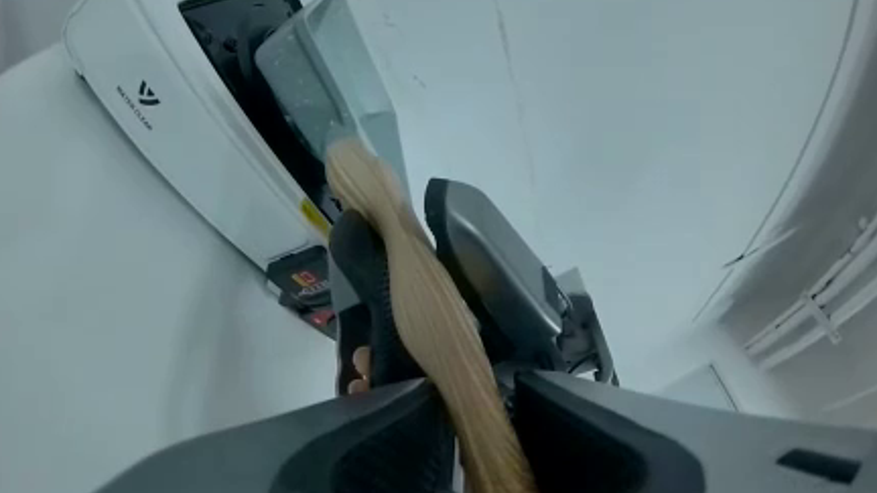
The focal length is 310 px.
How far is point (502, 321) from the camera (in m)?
0.105
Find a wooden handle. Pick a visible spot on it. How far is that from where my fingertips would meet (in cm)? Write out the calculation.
Where the fingertips would meet: at (496, 370), depth ≈ 11.0 cm
Wooden handle: at (435, 321), depth ≈ 9.3 cm
Ahead = object depth − fingertip depth = 9.3 − 11.0 = -1.7 cm
Right of the fingertips ≈ -2.0 cm
Down from the fingertips ≈ -2.5 cm
Total distance = √(ahead² + right² + down²) = √((-1.7)² + (-2.0)² + (-2.5)²) = 3.6 cm
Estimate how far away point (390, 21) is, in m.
0.343
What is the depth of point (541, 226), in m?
0.697
